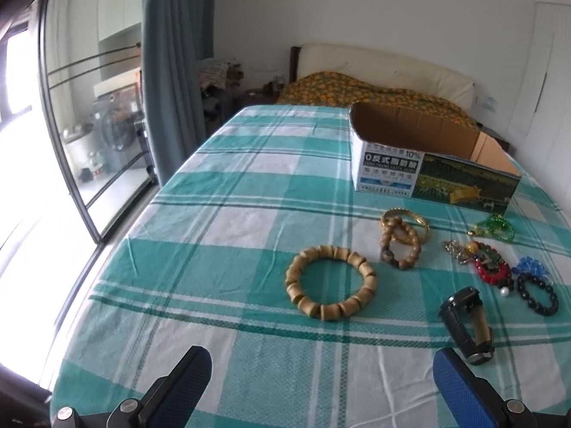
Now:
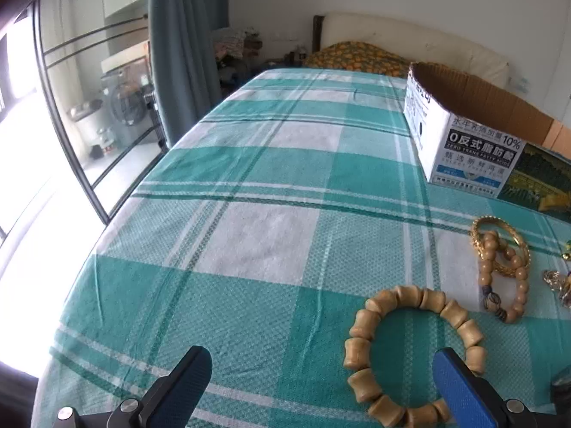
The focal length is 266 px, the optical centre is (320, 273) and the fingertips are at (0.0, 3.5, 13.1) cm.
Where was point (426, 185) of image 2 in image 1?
[353, 192]
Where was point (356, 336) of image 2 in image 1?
[292, 267]
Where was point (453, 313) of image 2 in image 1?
[353, 258]
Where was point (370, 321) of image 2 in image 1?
[301, 261]
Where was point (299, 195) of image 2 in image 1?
[265, 202]
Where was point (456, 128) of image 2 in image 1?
[369, 150]
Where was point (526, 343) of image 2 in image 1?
[418, 282]
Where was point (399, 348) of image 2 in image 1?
[320, 277]
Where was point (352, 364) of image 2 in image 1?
[288, 280]
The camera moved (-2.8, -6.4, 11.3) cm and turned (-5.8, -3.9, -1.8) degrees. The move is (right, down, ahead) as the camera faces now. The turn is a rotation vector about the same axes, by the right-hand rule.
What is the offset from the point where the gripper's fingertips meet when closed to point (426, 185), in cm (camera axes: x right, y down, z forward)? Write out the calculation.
Same point in image 1: (353, 192)
Lens distortion: too large to triangulate
Depth by eye ≈ 24.0 cm
Right of the camera ≈ 10.6 cm
Down from the camera ≈ -8.8 cm
Offset = (right, down, depth) - fingertips = (10.6, -8.8, 24.0) - (0.0, 3.5, 13.1) = (10.6, -12.3, 10.9) cm
Between the fingers? no
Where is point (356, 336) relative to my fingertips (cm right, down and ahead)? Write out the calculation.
Same point in image 1: (292, 267)
Lens distortion: small
Without the rotation = (292, 267) rotated by (5.8, 3.9, 1.8) degrees = (311, 239)
Parallax in y = 239 - 336 = -97 px
Pixels from centre = 239 - 273 = -34 px
Depth = (focal length · move down - pixels from centre · move ahead) / parallax = (266 · (-6.4) - (-34) · 11.3) / (-97) = (-1702.4 - (-384.2)) / (-97) = -1318.2 / (-97) = 13.6 cm
Right of the camera = (x - centre x) · depth / focal length = (356 - 320) · 13.6 / 266 = 1.8 cm
Down from the camera = (y - centre y) · depth / focal length = (336 - 273) · 13.6 / 266 = 3.2 cm
Offset = (right, down, depth) - fingertips = (1.8, 3.2, 13.6) - (0.0, 3.5, 13.1) = (1.8, -0.3, 0.5) cm
Between the fingers? maybe
